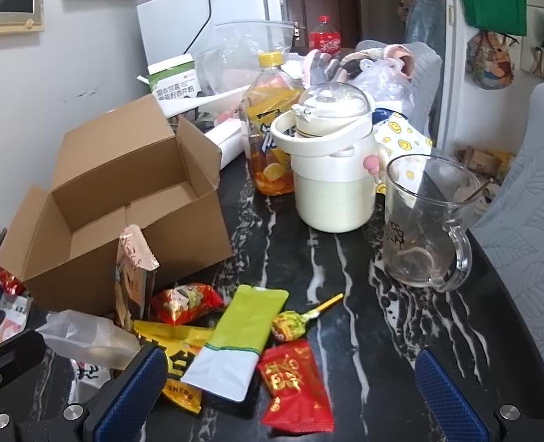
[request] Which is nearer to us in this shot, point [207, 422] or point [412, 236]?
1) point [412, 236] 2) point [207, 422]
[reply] 2) point [207, 422]
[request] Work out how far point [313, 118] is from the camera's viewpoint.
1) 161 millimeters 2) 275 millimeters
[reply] 2) 275 millimeters
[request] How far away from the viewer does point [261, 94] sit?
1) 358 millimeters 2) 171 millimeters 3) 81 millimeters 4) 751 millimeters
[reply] 1) 358 millimeters
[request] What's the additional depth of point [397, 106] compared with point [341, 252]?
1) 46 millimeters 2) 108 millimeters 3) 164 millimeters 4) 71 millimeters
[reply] 3) 164 millimeters
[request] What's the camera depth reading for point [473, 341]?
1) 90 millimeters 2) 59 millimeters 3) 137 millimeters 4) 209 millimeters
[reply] 4) 209 millimeters
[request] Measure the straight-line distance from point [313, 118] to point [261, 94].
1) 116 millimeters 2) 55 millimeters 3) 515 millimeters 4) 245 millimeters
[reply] 1) 116 millimeters
